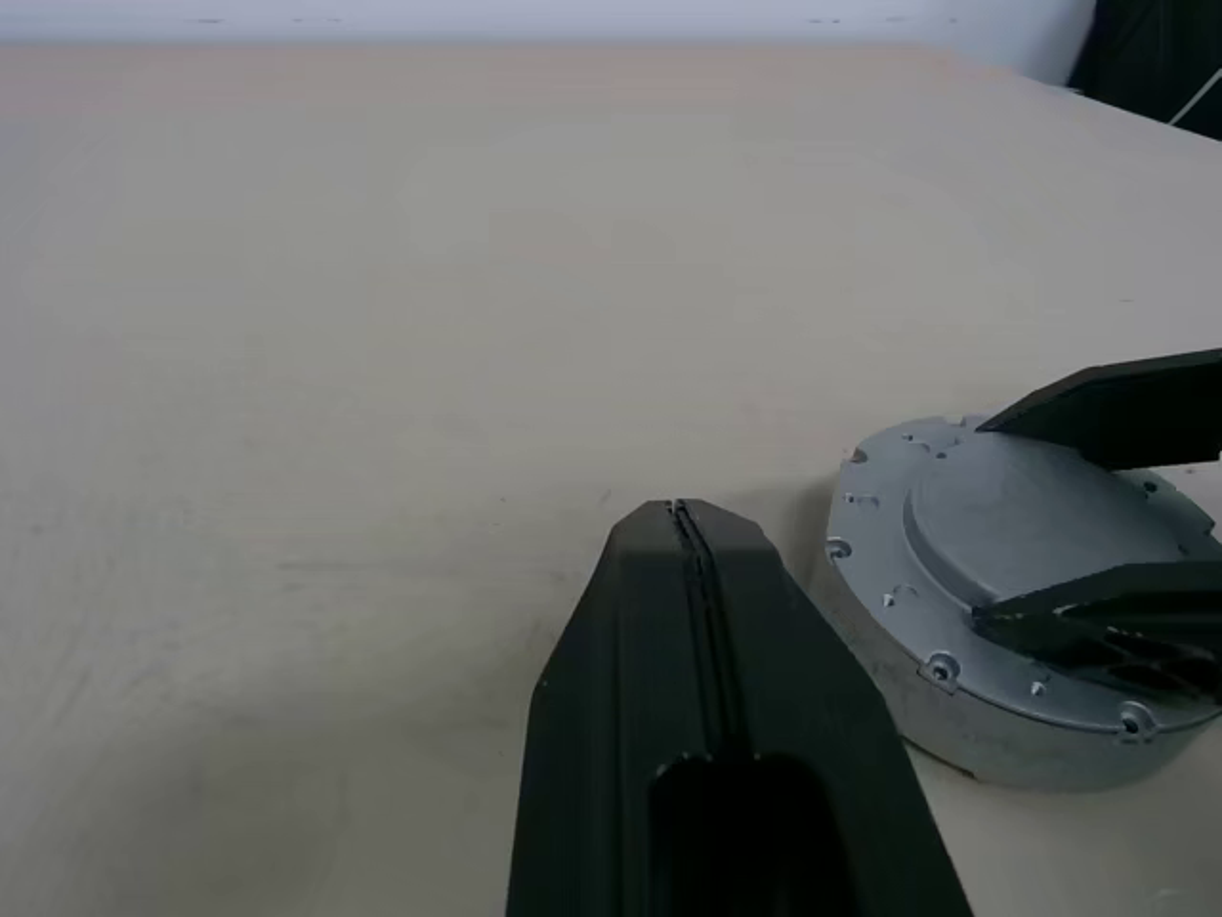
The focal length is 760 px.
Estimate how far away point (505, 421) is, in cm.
23.5
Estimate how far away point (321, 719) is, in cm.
16.5
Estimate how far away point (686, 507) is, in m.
0.091
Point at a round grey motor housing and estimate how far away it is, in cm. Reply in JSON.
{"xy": [894, 639], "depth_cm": 16.0}
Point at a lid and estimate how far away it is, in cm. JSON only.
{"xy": [1020, 526], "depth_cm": 17.6}
